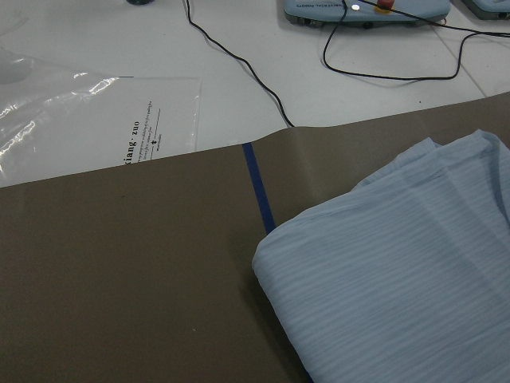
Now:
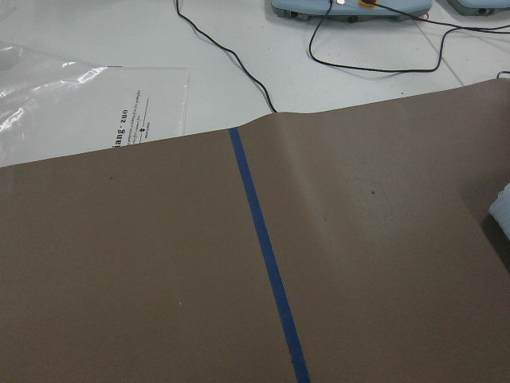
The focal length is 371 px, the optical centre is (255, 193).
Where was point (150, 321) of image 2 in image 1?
[162, 349]
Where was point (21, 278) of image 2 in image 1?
[32, 302]
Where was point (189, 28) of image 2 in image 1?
[200, 36]
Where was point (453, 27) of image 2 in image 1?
[472, 32]
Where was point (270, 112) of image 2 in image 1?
[284, 124]
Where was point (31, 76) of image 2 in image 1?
[43, 87]
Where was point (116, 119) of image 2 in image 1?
[128, 131]
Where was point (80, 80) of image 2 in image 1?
[91, 91]
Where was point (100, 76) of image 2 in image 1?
[112, 87]
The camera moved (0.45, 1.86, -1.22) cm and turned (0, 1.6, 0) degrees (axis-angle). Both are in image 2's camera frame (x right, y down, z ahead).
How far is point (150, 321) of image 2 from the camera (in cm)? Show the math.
Match in image 1: (162, 349)
Lens distortion: small
Corrected for the turn = (162, 349) rotated by (0, -1.6, 0) degrees = (151, 350)
Shift in y = 350 - 321 = 29 px
Pixels from centre = 350 - 193 = 157 px
Depth = (focal length * move down - pixels from centre * move ahead) / shift = (371 * 1.86 - 157 * (-1.22)) / 29 = (690.06 - (-191.54)) / 29 = 881.6 / 29 = 30.4 cm
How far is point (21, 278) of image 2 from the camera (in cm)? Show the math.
Match in image 1: (32, 302)
Lens distortion: small
Corrected for the turn = (32, 302) rotated by (0, -1.6, 0) degrees = (18, 304)
Shift in y = 304 - 278 = 26 px
Pixels from centre = 304 - 193 = 111 px
Depth = (focal length * move down - pixels from centre * move ahead) / shift = (371 * 1.86 - 111 * (-1.22)) / 26 = (690.06 - (-135.42)) / 26 = 825.48 / 26 = 31.7 cm
